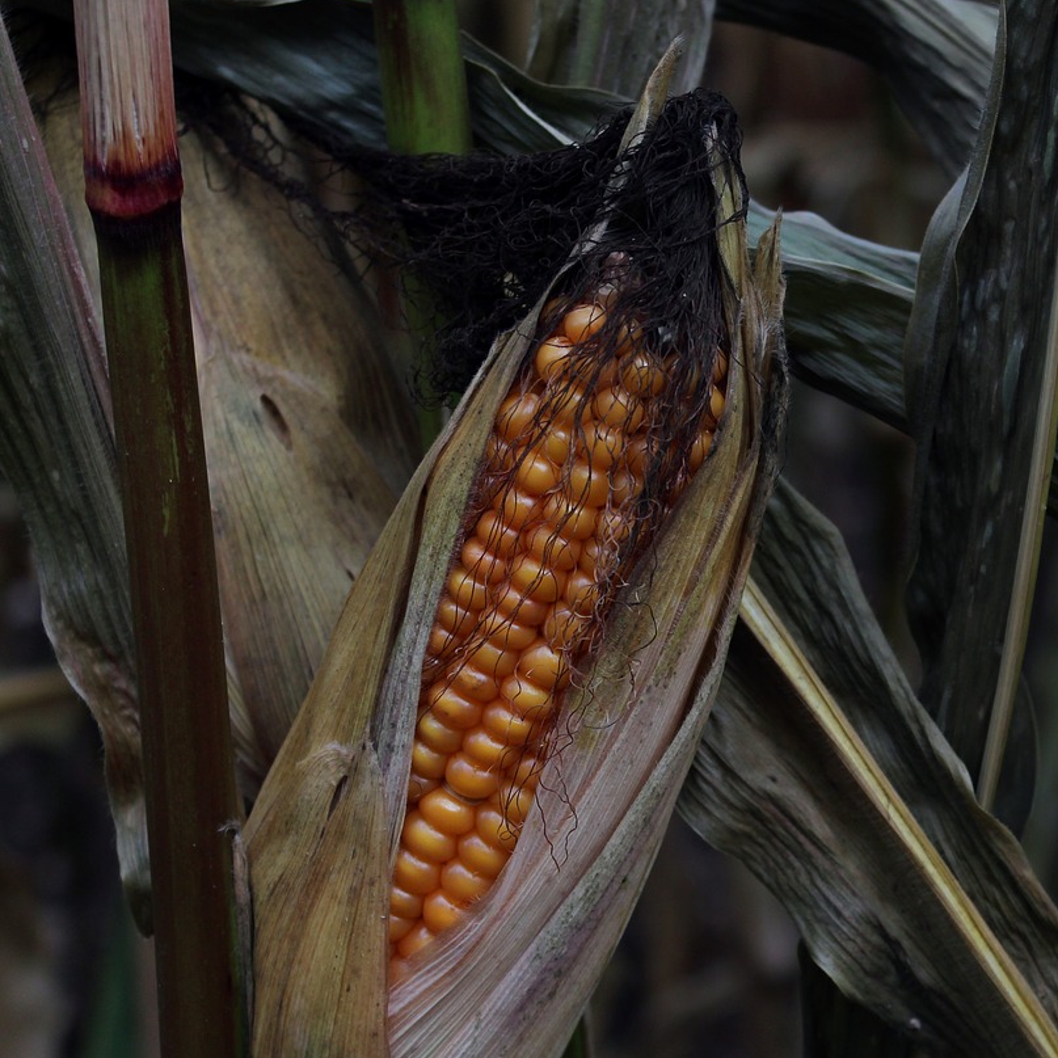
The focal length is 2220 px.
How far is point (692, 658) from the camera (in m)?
0.45
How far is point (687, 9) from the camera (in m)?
0.52
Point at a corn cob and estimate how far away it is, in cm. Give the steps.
Pixel: (539, 593)
Edge pixels: (399, 960), (619, 270)
Span in the image = sqrt((619 - 399)^2 + (960 - 270)^2) = 724 px
Real span ≈ 14.5 cm
Distance = focal length * real span / span in the image = 2220 * 14.5 / 724 = 44.5 cm
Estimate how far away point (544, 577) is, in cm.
44.3
